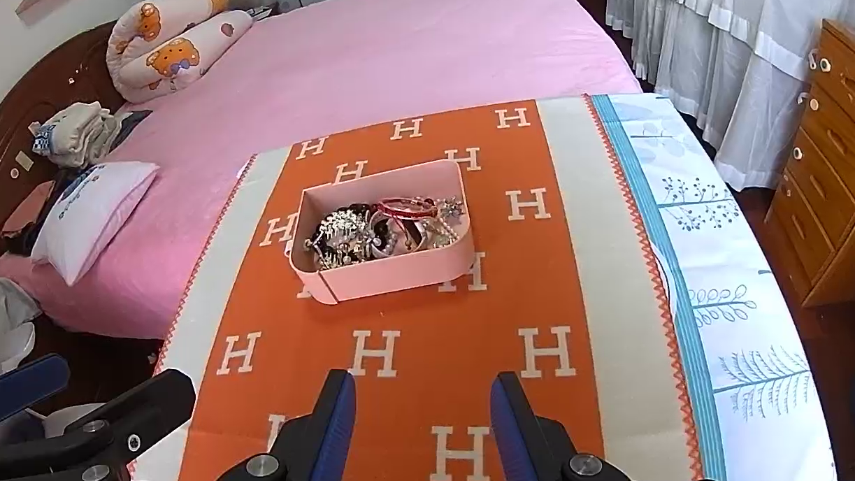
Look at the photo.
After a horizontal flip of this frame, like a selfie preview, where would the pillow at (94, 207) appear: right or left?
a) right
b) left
a
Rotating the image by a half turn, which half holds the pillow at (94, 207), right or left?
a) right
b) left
a
